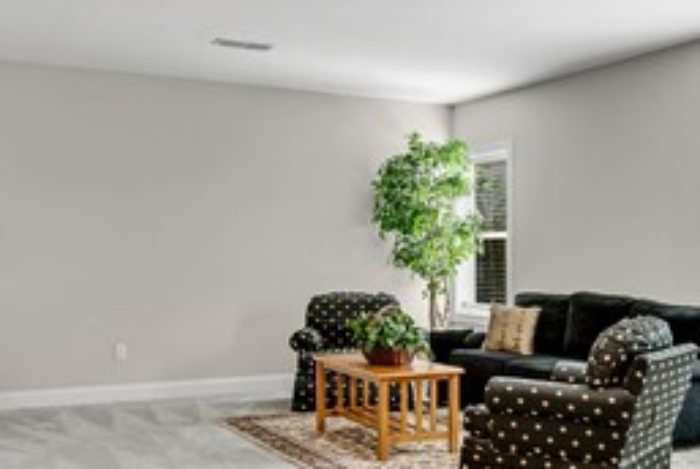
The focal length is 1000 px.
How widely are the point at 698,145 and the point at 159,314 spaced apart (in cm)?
430

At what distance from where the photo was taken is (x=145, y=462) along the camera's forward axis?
5.65 metres

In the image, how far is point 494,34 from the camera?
626cm

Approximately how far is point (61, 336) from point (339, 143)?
2742mm

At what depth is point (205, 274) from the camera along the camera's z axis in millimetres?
8207

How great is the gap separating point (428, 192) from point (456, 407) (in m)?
2.81

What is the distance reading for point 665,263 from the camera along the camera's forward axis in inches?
258

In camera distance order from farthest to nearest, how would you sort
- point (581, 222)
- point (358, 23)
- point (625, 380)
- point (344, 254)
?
point (344, 254), point (581, 222), point (358, 23), point (625, 380)

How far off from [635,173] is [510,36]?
4.54 ft

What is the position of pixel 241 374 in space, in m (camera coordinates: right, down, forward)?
(-0.86, 1.14, 8.31)

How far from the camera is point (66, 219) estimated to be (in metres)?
7.74

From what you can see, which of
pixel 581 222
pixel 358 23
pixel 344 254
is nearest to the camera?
pixel 358 23

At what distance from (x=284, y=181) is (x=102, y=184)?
1.48 m

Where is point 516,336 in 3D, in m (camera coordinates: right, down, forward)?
(1.18, 0.72, 6.98)

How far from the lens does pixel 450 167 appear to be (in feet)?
27.2

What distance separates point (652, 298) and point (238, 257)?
3410 millimetres

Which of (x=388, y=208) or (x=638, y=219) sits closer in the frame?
(x=638, y=219)

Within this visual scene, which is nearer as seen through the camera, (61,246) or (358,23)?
(358,23)

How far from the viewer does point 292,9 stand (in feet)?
19.1

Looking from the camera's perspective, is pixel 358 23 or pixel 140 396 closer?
pixel 358 23

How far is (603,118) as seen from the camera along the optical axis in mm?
7158

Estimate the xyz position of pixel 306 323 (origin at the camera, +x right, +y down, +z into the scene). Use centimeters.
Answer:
(-33, 70, 803)

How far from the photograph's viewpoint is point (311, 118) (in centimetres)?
860
